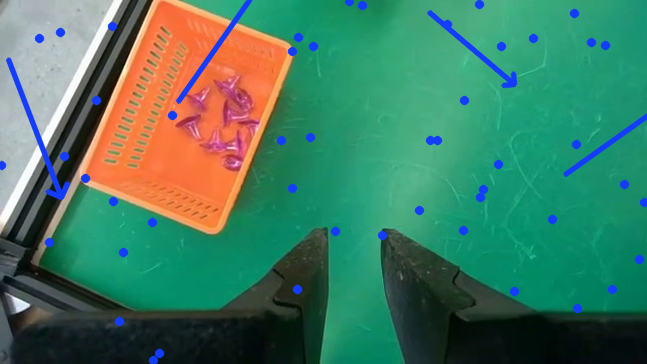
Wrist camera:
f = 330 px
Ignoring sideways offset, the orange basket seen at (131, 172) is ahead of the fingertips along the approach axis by 16.8 cm.
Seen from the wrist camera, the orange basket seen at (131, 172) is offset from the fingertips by 17.7 cm to the left.
